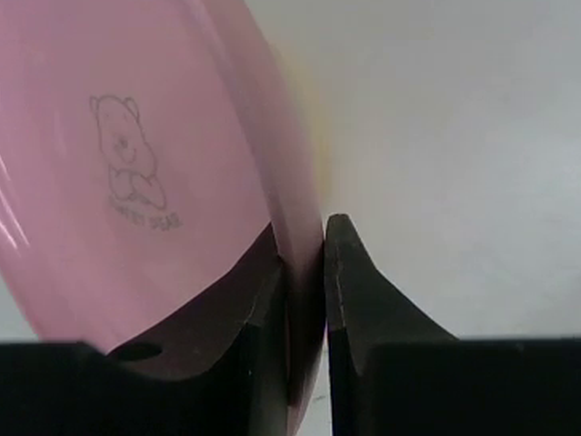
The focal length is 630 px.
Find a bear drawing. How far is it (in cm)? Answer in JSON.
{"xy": [128, 154], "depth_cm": 19.9}
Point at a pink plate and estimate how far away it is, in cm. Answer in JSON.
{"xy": [110, 98], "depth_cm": 19.3}
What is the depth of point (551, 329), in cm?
33.9
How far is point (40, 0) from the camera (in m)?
0.194
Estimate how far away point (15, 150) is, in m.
0.224
